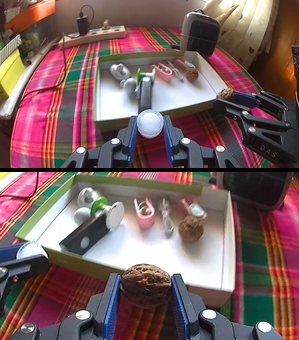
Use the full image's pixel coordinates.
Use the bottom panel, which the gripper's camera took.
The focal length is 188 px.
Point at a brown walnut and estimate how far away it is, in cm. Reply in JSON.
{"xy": [146, 288], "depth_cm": 10.2}
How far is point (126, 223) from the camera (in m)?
0.241
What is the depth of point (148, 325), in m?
0.150
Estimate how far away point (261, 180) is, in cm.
21.7
